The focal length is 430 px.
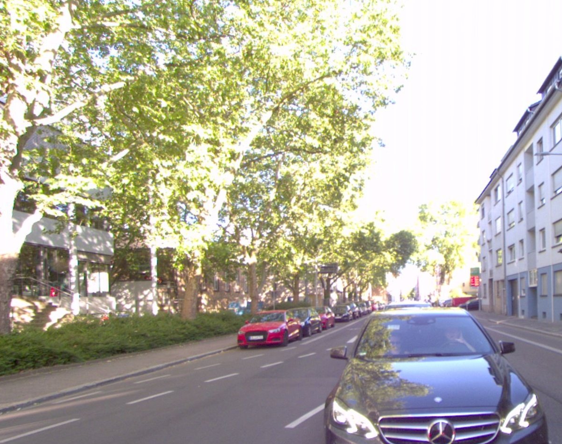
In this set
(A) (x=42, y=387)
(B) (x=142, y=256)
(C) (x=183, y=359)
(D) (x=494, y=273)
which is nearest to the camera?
(A) (x=42, y=387)

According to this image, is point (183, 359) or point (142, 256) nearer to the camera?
point (183, 359)

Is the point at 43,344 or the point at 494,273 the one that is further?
the point at 494,273

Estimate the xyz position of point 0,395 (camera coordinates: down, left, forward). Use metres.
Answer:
(3.54, 5.32, 9.84)

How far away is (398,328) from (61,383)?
9.15 metres

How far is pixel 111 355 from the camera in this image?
1419cm

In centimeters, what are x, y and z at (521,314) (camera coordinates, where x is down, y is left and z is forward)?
(645, -1754, 2761)

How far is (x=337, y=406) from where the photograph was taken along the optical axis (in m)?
3.33

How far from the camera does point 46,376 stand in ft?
38.5

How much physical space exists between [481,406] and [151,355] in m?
14.4

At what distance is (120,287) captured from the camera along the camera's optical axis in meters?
46.2

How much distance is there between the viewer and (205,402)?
7.82 meters

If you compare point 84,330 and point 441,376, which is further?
point 84,330

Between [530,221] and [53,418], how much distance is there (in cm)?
2761

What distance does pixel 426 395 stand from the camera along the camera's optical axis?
320 centimetres

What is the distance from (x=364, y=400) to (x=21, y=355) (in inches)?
417

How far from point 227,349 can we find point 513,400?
1518 cm

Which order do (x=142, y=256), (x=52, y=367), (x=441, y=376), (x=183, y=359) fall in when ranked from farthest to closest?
(x=142, y=256) → (x=183, y=359) → (x=52, y=367) → (x=441, y=376)

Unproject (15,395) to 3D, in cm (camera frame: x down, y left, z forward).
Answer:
(356, 506, 981)

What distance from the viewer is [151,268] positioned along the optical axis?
4220 cm

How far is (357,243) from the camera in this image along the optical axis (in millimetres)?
40746

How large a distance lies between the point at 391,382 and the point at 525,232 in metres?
28.5

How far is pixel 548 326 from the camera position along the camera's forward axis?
19.2 m
